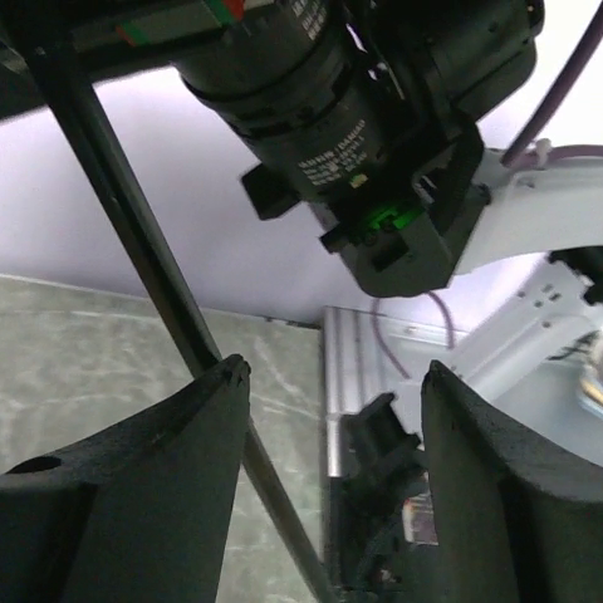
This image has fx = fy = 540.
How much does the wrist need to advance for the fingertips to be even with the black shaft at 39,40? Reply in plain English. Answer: The forward distance from the fingertips along the approach axis to the black shaft at 39,40 is 27 mm.
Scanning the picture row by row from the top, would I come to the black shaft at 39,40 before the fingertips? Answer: Yes.
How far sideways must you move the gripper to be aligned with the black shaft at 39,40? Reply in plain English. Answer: The left/right displacement of the black shaft at 39,40 relative to the tool tip is 57 mm left.
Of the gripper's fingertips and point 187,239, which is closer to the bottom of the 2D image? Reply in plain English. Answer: The gripper's fingertips are closer to the bottom edge than point 187,239.
